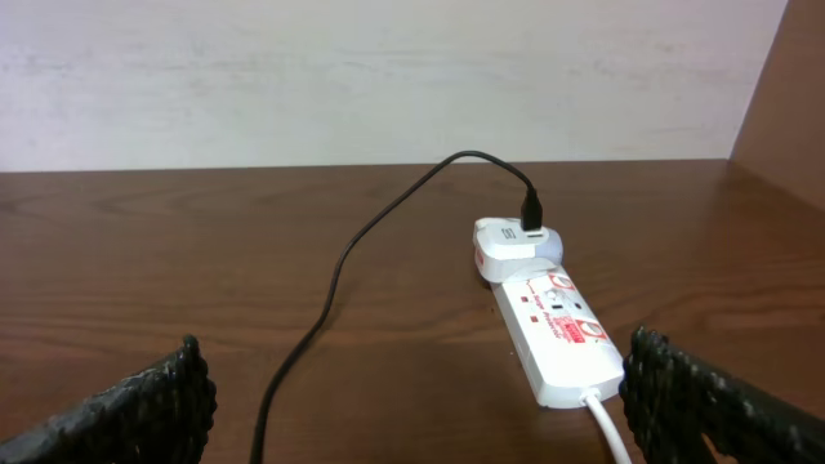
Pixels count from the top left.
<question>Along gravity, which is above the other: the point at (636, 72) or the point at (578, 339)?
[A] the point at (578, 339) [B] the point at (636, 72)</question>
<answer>B</answer>
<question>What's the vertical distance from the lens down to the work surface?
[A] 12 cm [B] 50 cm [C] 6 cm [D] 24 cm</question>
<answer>D</answer>
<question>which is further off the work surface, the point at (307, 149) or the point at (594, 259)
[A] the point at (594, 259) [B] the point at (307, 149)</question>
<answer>B</answer>
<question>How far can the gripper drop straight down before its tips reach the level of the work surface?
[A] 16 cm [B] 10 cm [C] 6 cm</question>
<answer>A</answer>
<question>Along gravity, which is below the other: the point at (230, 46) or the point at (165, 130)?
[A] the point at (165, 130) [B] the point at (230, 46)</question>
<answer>A</answer>
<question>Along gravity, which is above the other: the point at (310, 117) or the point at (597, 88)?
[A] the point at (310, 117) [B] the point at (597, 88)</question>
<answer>B</answer>
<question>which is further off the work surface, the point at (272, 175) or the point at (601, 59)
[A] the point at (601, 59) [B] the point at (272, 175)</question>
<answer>A</answer>
